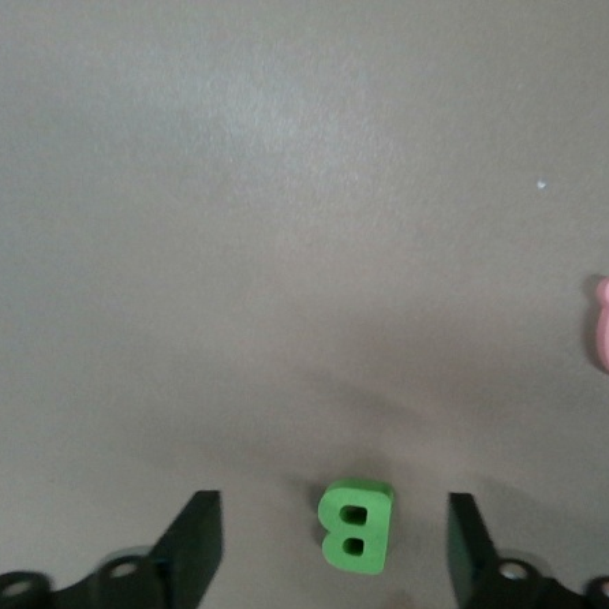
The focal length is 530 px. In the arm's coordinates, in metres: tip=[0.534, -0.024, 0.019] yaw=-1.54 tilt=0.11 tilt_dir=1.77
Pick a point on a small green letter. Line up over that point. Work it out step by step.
Small green letter: pixel (354, 505)
Where the gripper would land: (342, 507)
Gap right in the image ~ 0.003 m
Gap up in the image ~ -0.002 m
Image right, in the arm's axes = (cos(yaw), sin(yaw)) = (cos(-1.54), sin(-1.54)) = (0.031, -1.000)
Image up, in the arm's axes = (-sin(yaw), cos(yaw)) = (1.000, 0.031)
Move = gap right * image right + gap up * image up = 0.003 * (0.031, -1.000) + (-0.002) * (1.000, 0.031) = (-0.002, -0.003) m
Goal = tip + move = (0.534, -0.024) + (-0.002, -0.003) = (0.532, -0.027) m
Length of the move = sqrt((-0.002)**2 + (-0.003)**2) = 0.004 m
Already lined up (within 0.02 m)? 0.004 < 0.02, so yes
